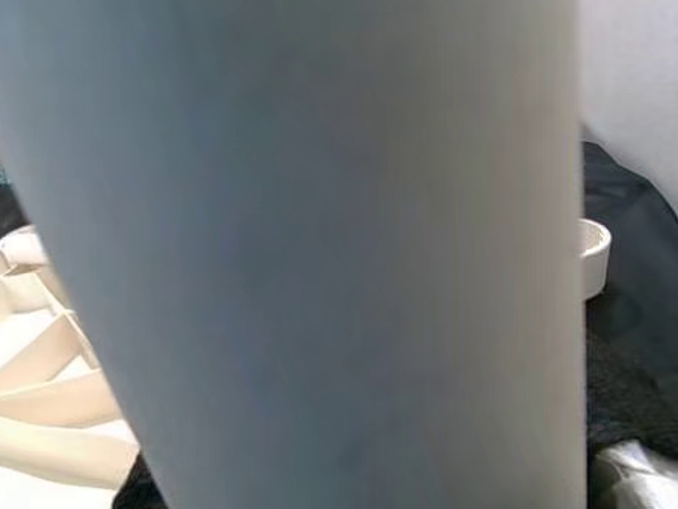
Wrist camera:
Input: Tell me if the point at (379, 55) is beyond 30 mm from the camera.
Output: yes
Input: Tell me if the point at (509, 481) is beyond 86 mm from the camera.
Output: no
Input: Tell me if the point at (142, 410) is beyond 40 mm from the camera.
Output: yes
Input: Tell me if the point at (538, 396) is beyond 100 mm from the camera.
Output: no
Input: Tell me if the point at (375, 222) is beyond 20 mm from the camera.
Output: yes
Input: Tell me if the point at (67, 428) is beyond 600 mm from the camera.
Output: no
